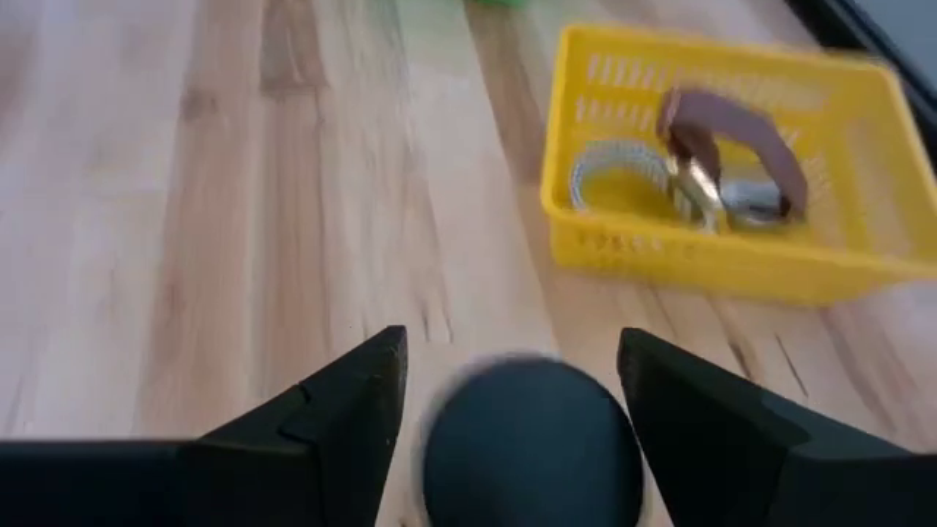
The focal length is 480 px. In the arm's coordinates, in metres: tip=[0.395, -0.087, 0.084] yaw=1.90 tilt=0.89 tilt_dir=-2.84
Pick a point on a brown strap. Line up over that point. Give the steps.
Brown strap: pixel (700, 116)
Spot straight below the gripper: (488, 433)
Gap right in the image ≈ 0.089 m
Gap up in the image ≈ 0.120 m
Image right, in the arm's axes = (cos(yaw), sin(yaw)) = (cos(1.90), sin(1.90)) = (-0.323, 0.946)
Image up, in the arm's axes = (-sin(yaw), cos(yaw)) = (-0.946, -0.323)
Move = gap right × image right + gap up × image up = 0.089 × (-0.323, 0.946) + 0.120 × (-0.946, -0.323) = (-0.142, 0.045) m
Goal = tip + move = (0.395, -0.087) + (-0.142, 0.045) = (0.253, -0.042) m
Distance to move = √((-0.142)² + 0.045²) = 0.149 m
Lined up before moving (within 0.02 m)? 0.149 ≥ 0.02, so no
